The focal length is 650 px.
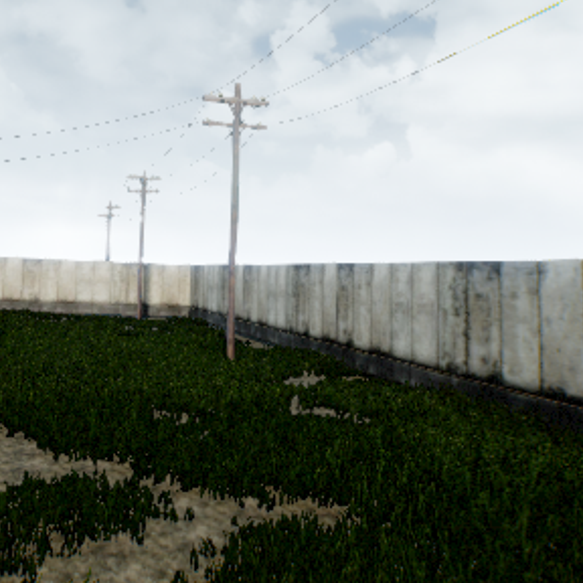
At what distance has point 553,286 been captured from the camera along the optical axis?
1556 centimetres

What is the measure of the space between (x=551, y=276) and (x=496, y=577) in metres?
9.27

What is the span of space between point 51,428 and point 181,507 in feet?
11.2

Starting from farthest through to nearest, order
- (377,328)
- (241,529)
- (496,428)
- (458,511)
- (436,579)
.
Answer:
(377,328)
(496,428)
(458,511)
(241,529)
(436,579)

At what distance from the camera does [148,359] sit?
828 inches

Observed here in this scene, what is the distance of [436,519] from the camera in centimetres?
906

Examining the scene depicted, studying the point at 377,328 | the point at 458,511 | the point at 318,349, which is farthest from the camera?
the point at 318,349

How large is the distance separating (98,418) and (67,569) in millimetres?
6099

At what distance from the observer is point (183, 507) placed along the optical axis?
9174 mm

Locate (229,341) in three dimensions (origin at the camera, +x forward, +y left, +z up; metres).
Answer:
(22.54, 2.27, -1.62)

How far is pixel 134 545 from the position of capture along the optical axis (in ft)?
25.4

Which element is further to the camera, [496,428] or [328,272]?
[328,272]

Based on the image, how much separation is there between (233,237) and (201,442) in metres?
12.0

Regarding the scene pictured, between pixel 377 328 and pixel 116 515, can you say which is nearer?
pixel 116 515

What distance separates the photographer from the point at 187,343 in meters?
27.7

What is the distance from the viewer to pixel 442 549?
8091mm

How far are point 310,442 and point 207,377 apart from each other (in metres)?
6.80

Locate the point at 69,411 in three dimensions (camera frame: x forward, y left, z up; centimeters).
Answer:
(1280, 450, -242)

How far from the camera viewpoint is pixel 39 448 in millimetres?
10997

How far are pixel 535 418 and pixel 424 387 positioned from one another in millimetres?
3092

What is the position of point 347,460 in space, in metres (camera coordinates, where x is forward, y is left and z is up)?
(10.87, -0.72, -2.54)

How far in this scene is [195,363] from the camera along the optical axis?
21018mm

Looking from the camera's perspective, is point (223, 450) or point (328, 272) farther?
point (328, 272)
